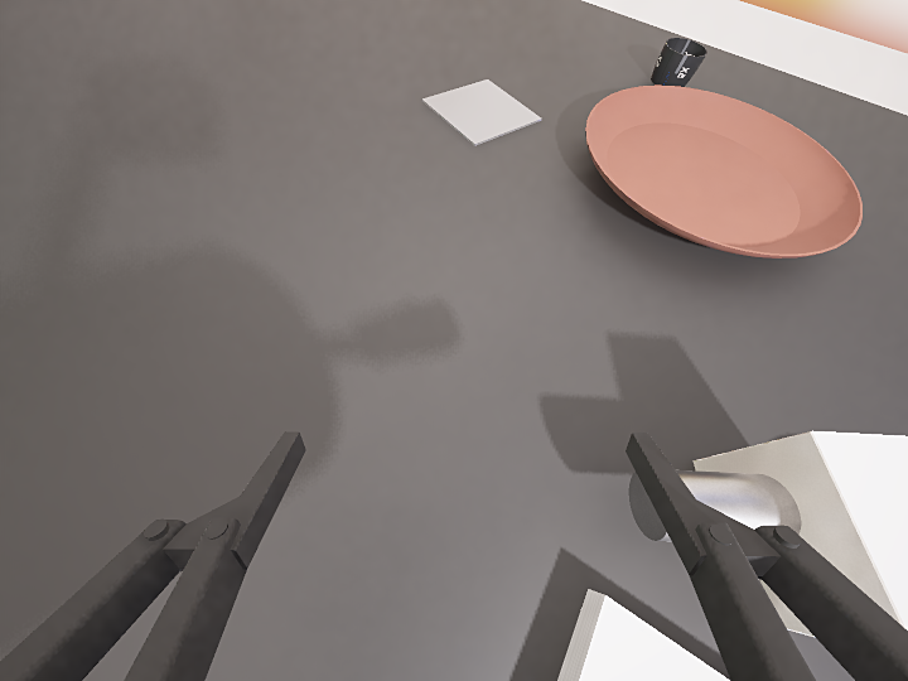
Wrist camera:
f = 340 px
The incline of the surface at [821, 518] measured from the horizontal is 90°.
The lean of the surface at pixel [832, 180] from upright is 46°.
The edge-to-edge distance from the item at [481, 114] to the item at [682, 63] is 182 mm.
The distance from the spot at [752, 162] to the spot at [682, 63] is 147 mm.
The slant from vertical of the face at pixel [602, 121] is 53°.
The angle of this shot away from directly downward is 29°.
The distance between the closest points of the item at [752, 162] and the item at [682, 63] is 50 mm.
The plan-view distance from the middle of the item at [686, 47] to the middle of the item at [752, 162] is 194 mm.
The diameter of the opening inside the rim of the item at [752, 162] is 237 mm.
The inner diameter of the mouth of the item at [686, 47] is 46 mm.
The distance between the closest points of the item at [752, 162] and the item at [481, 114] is 52 mm.
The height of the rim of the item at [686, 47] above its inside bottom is 28 mm.
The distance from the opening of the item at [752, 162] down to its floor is 22 mm.
